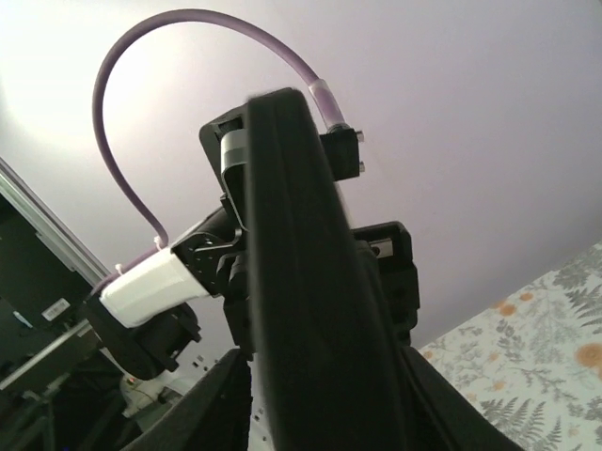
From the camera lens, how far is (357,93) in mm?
689

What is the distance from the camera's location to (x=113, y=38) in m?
0.686

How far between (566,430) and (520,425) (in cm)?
5.6

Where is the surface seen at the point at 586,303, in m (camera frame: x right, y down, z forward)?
(0.438, 0.119, 0.595)

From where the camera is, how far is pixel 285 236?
6.8 centimetres

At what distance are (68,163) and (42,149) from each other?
0.050 metres

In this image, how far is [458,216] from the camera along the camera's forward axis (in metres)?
0.742

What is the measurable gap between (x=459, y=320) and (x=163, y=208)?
624 mm

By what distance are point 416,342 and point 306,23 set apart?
63.0cm

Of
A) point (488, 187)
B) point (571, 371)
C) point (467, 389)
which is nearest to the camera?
point (571, 371)

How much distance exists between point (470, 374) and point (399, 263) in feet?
1.715

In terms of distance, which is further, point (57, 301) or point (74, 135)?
point (57, 301)

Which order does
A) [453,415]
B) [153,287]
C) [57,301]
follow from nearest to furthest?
[453,415] < [153,287] < [57,301]

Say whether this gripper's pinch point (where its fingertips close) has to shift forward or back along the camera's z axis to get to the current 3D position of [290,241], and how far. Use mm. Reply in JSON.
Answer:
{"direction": "back", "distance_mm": 27}

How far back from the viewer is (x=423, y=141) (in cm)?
70.6

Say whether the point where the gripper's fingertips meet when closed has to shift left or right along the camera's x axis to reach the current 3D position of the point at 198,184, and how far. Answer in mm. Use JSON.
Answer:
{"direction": "left", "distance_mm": 194}

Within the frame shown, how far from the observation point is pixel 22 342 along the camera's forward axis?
3407 mm

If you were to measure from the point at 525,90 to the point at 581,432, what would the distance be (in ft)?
1.711

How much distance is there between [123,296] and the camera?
443 mm

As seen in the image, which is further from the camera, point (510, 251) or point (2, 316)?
point (2, 316)

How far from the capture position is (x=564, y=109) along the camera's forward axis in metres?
0.672

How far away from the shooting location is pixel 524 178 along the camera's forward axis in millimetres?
712

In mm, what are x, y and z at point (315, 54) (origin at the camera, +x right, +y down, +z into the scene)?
(25, -286, 674)

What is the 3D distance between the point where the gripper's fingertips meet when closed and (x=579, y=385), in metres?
0.563

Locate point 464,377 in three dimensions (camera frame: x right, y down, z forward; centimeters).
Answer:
(26.4, 24.5, 63.7)

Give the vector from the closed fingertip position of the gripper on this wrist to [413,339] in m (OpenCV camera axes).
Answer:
(0.224, 0.199, 0.718)
